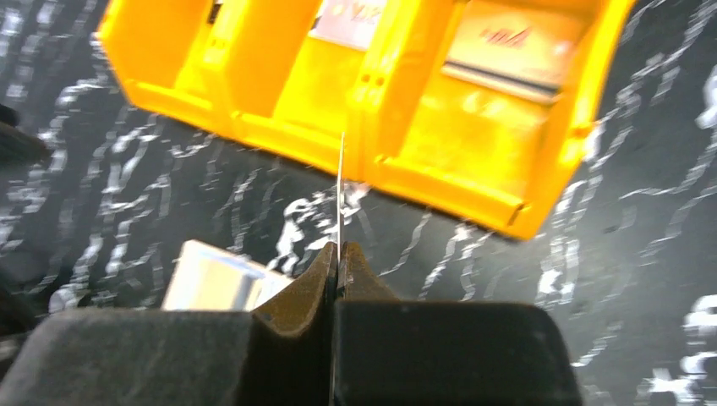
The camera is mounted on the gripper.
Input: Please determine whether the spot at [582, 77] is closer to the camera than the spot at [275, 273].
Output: yes
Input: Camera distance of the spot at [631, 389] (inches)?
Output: 9
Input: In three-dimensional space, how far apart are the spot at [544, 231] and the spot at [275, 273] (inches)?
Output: 8
